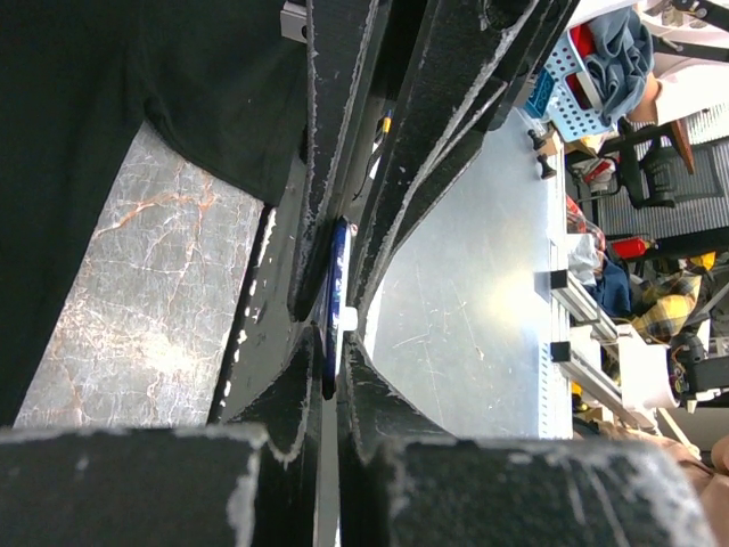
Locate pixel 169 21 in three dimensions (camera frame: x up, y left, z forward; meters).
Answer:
(0.156, 0.121, 0.298)

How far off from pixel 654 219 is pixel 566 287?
150.20 inches

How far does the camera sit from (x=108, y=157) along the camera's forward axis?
0.838ft

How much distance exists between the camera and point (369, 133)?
11.0 cm

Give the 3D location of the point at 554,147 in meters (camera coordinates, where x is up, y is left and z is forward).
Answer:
(0.200, -0.299, 0.796)

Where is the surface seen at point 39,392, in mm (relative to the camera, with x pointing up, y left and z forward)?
(-54, 148, 215)

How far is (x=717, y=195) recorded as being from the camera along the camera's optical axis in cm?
372.1

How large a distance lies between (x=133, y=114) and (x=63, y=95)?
3.6cm

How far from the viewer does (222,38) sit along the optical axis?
0.328 metres

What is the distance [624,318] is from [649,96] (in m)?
0.639

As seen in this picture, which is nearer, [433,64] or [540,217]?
[433,64]

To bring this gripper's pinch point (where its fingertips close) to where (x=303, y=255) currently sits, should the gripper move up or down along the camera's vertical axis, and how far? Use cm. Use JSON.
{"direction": "up", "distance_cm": 2.3}

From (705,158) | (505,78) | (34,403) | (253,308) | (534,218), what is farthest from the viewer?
(705,158)

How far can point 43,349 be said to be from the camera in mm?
217

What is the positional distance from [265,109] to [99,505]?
0.346 meters

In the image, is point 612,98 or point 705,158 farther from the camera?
point 705,158

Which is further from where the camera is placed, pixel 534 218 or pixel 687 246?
pixel 687 246

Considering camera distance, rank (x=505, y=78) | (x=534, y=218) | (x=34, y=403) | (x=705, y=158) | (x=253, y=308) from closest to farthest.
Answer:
(x=505, y=78)
(x=34, y=403)
(x=253, y=308)
(x=534, y=218)
(x=705, y=158)

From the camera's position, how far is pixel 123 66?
268 millimetres

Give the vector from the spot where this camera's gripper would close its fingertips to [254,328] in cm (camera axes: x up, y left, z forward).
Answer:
(-1.7, 6.1, 16.6)

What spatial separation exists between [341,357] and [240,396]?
0.208m

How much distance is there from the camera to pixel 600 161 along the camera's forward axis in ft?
12.590

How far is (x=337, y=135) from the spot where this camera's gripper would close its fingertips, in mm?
66

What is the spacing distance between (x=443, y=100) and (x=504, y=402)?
519 millimetres

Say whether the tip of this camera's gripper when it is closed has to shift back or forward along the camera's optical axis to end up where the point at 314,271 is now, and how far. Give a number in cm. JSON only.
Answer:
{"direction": "back", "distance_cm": 3.4}

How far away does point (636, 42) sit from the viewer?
865 mm

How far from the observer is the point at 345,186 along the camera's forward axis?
0.109 m
